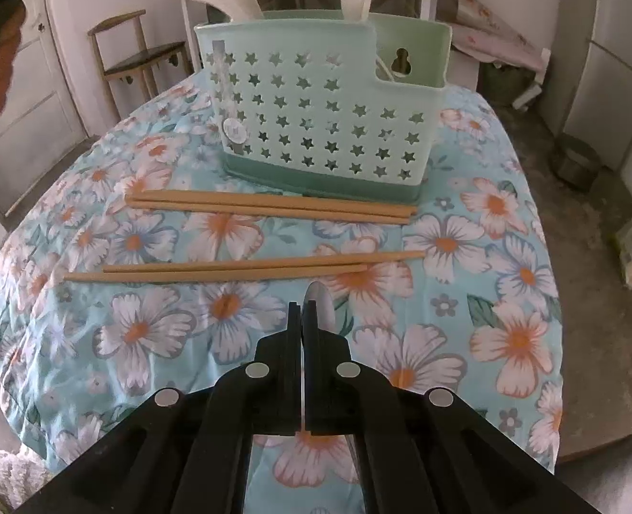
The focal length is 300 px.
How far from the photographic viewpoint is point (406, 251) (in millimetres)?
201

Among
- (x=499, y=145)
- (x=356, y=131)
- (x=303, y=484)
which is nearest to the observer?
(x=303, y=484)

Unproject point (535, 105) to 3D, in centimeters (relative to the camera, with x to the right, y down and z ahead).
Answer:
(157.6, -103.9, 143.9)

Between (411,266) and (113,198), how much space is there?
27.3 centimetres

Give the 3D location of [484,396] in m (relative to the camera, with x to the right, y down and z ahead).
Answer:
(0.098, 0.083, 0.136)

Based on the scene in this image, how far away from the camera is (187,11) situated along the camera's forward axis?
37.08 inches

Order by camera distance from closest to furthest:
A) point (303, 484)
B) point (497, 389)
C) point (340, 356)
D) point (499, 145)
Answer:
point (340, 356) < point (303, 484) < point (497, 389) < point (499, 145)

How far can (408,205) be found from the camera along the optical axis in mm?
224

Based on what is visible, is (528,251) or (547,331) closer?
(547,331)

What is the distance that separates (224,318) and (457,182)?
0.728 feet

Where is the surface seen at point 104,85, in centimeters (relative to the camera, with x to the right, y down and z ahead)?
(-119.6, -94.8, 112.4)

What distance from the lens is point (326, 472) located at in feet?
0.389

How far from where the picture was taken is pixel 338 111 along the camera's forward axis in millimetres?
174

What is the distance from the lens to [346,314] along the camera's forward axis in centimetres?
17.4

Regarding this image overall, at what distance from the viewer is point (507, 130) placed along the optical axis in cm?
129.8

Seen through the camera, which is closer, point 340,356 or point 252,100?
point 340,356

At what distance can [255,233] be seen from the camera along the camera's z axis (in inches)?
8.38

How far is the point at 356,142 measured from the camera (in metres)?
0.191

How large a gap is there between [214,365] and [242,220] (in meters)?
0.113

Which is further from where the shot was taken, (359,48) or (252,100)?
(252,100)

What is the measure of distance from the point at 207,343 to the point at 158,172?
0.187 meters

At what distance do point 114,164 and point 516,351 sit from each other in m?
0.410

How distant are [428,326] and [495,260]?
0.264ft
